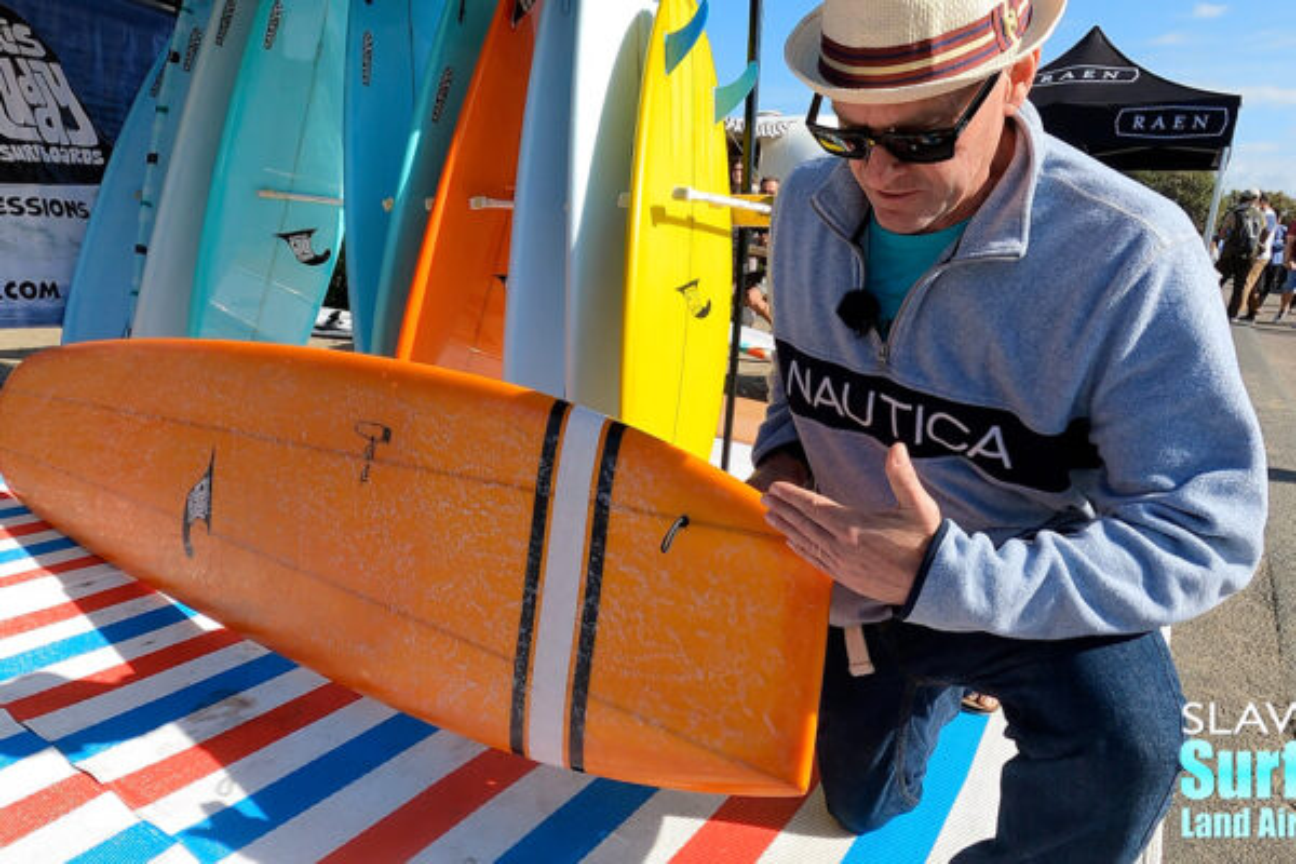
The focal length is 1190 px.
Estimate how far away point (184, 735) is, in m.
1.436
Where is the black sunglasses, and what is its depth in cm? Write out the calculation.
Position in the image: (895, 139)
Edges: (815, 139), (970, 122)
Apparent size = sqrt((970 - 815)^2 + (139 - 122)^2) = 156 px
Actual size ≈ 14.2 cm
Depth = focal length * actual size / apparent size = 1190 * 14.2 / 156 = 108.3 cm
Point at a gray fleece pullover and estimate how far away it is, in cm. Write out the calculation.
Position in the image: (1031, 400)
Edges: (785, 184), (1243, 586)
Apparent size = sqrt((1243 - 785)^2 + (586 - 184)^2) = 609 px
Actual size ≈ 56.1 cm
Depth = focal length * actual size / apparent size = 1190 * 56.1 / 609 = 109.6 cm
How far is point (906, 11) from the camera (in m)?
1.040
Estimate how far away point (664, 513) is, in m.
1.326
